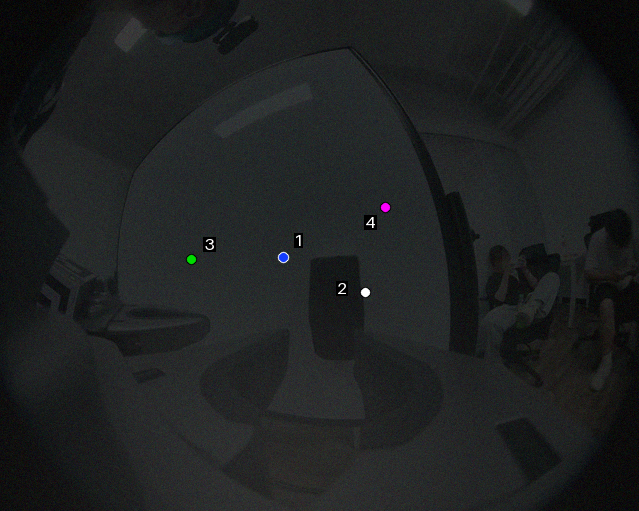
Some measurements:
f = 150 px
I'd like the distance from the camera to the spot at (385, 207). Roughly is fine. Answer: 177 millimeters
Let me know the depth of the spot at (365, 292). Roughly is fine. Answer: 174 millimeters
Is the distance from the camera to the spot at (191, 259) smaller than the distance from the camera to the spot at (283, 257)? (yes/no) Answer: no
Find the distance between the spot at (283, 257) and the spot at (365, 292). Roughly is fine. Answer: 115 millimeters
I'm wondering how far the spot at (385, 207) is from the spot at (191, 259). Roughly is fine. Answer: 341 millimeters
